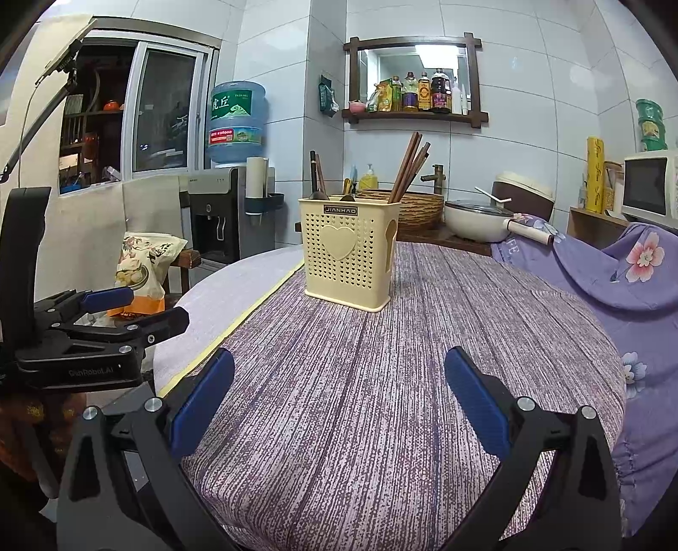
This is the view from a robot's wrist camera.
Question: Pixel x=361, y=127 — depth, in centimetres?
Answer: Roughly 129.2 centimetres from the viewpoint.

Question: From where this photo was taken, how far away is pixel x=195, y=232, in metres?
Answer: It's roughly 1.114 metres from the lens.

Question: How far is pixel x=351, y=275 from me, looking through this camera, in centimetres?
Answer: Looks like 37.9 centimetres.

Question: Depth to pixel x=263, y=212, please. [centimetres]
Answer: Roughly 102.0 centimetres.

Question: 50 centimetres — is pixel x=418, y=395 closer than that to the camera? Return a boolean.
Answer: True

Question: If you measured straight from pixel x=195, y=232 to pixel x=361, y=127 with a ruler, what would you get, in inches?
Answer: roughly 40.9 inches

